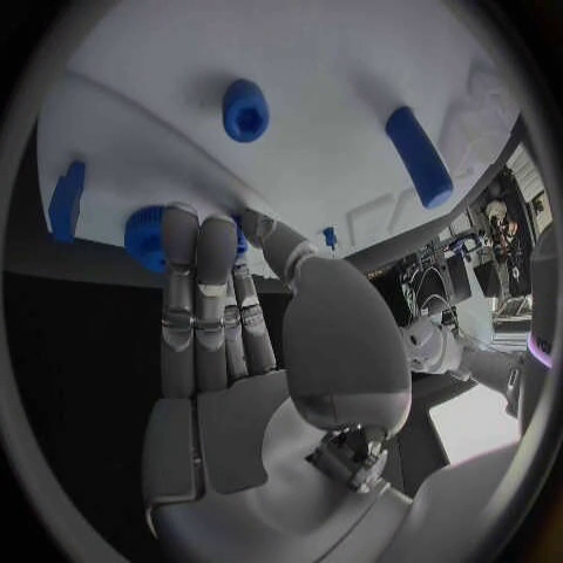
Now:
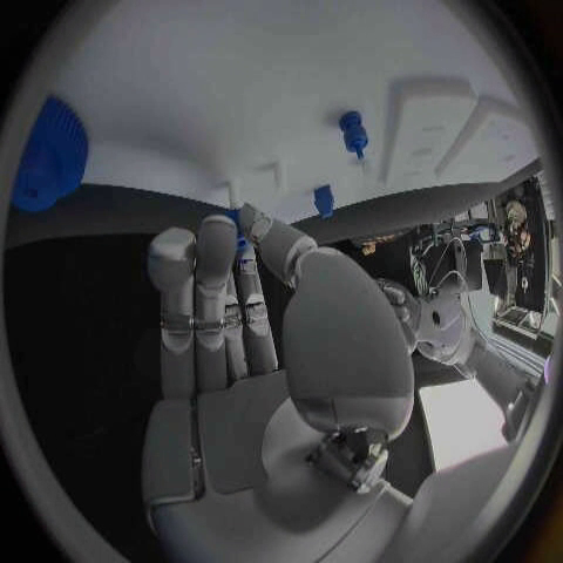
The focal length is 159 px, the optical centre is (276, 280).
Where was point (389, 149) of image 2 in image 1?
[352, 233]
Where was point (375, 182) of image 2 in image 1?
[349, 247]
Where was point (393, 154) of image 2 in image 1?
[355, 235]
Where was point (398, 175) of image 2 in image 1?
[362, 241]
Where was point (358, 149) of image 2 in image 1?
[332, 246]
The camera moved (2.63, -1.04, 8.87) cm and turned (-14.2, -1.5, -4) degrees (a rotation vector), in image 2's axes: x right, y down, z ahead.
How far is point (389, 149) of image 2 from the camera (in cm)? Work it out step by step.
In image 1: (352, 233)
Lens distortion: too large to triangulate
Depth ≈ 8.5 cm
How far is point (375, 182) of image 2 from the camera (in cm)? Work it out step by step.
In image 1: (349, 247)
Lens distortion: too large to triangulate
Depth ≈ 14.2 cm
